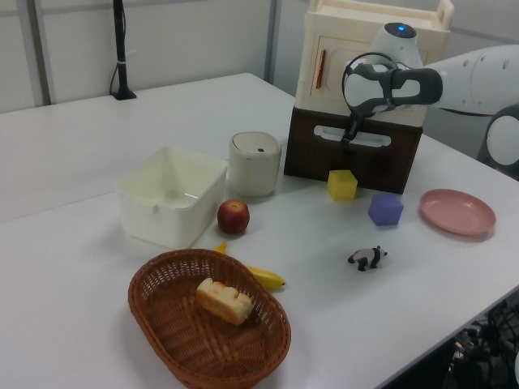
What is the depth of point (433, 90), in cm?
83.3
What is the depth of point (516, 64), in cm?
71.9
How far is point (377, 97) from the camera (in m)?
0.948
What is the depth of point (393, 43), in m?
1.015
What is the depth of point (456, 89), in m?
0.812
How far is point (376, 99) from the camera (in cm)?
95.1
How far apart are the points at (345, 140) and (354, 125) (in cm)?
9.0
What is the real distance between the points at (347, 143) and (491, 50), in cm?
54.7
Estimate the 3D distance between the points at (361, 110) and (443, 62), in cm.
20.6
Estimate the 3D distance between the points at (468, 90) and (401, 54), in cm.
25.5
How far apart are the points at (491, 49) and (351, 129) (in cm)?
45.4
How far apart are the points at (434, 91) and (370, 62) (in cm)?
27.4
